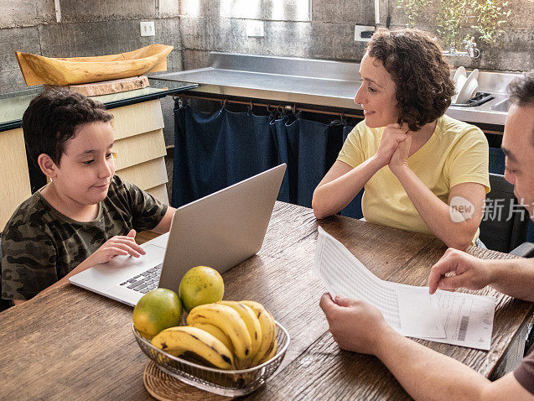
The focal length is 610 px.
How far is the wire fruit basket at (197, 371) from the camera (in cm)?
90.7
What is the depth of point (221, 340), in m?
0.90
